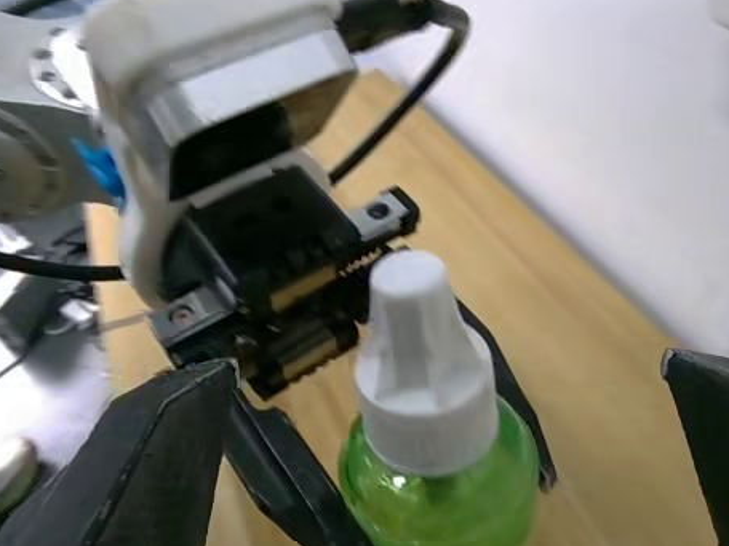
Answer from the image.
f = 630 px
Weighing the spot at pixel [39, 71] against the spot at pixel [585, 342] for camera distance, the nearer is the spot at pixel [39, 71].
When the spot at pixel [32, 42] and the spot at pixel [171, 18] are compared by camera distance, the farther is the spot at pixel [32, 42].
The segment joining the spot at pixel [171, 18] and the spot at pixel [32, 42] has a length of 0.125 m.
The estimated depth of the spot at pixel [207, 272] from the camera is 0.154 m.
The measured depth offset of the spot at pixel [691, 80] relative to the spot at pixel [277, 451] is 0.123 m.
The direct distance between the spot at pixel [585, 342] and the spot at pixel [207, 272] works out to 0.243 m.
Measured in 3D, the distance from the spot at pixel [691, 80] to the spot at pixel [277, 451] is 0.237 m.
